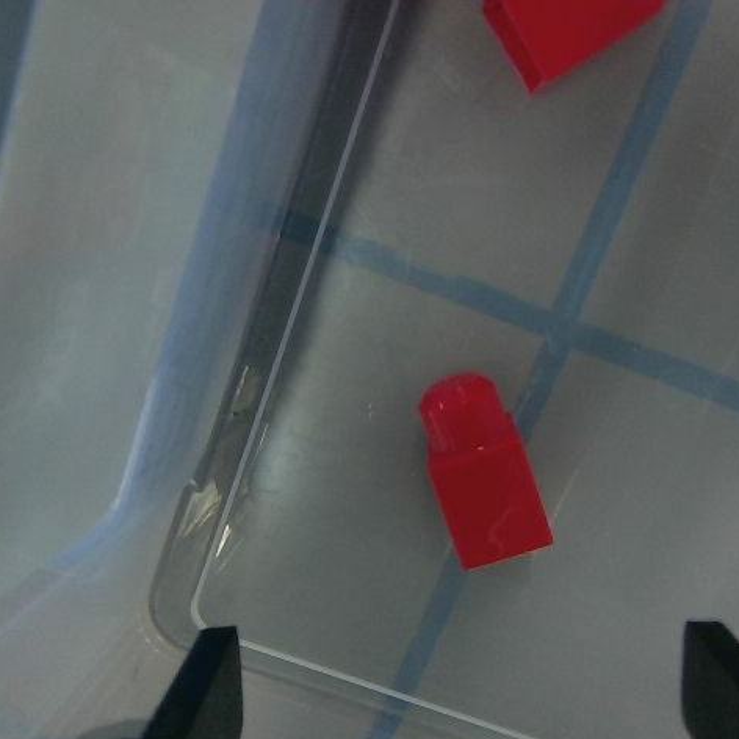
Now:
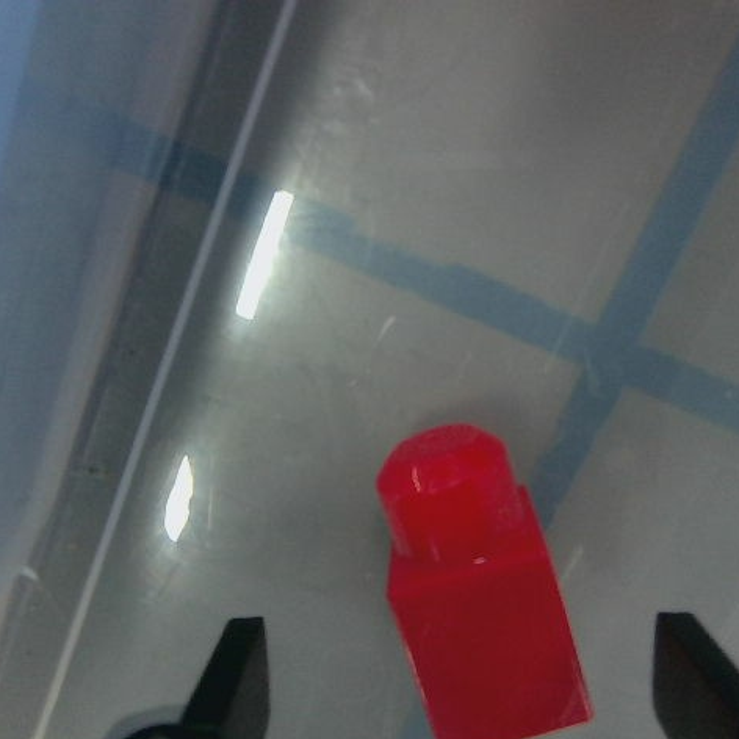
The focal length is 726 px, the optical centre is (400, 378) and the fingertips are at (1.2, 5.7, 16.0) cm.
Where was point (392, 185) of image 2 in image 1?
[422, 224]
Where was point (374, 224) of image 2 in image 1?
[411, 252]
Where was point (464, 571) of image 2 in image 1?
[470, 454]
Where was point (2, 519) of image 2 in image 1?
[185, 443]
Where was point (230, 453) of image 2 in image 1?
[324, 399]
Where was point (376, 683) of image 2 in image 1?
[419, 547]
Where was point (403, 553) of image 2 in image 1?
[434, 448]
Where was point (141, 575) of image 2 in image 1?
[267, 479]
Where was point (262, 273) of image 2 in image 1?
[342, 286]
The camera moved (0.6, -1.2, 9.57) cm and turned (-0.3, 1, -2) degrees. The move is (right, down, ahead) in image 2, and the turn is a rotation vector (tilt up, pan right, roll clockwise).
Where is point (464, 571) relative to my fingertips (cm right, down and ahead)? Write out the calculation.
Match in image 1: (470, 454)
Lens distortion: small
Without the rotation = (470, 454) rotated by (0.3, -1, 2) degrees = (455, 452)
Disparity in y = 452 - 571 = -119 px
Pixels from centre = 452 - 378 = 74 px
Depth = (focal length * move down - pixels from centre * move ahead) / disparity = (726 * (-1.2) - 74 * 9.57) / (-119) = (-871.2 - 708.18) / (-119) = -1579.38 / (-119) = 13.3 cm
Right of the camera = (x - centre x) * depth / focal length = (464 - 400) * 13.3 / 726 = 1.2 cm
Down from the camera = (y - centre y) * depth / focal length = (571 - 378) * 13.3 / 726 = 3.5 cm
From the fingertips = (right, down, depth) - fingertips = (1.2, 3.5, 13.3) - (1.2, 5.7, 16.0) = (0.0, -2.2, -2.7) cm
Is that point where the fingertips would close? no
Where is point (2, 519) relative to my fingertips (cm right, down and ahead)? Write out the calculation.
Match in image 1: (185, 443)
Lens distortion: small
Without the rotation = (185, 443) rotated by (0.3, -1, 2) degrees = (169, 432)
Disparity in x = 169 - 2 = 167 px
Pixels from centre = 169 - 400 = -231 px
Depth = (focal length * move right - pixels from centre * move ahead) / disparity = (726 * 0.6 - (-231) * 9.57) / 167 = (435.6 - (-2210.67)) / 167 = 2646.27 / 167 = 15.8 cm
Right of the camera = (x - centre x) * depth / focal length = (2 - 400) * 15.8 / 726 = -8.7 cm
Down from the camera = (y - centre y) * depth / focal length = (519 - 378) * 15.8 / 726 = 3.1 cm
From the fingertips = (right, down, depth) - fingertips = (-8.7, 3.1, 15.8) - (1.2, 5.7, 16.0) = (-9.9, -2.6, -0.2) cm
Is that point where the fingertips would close? no
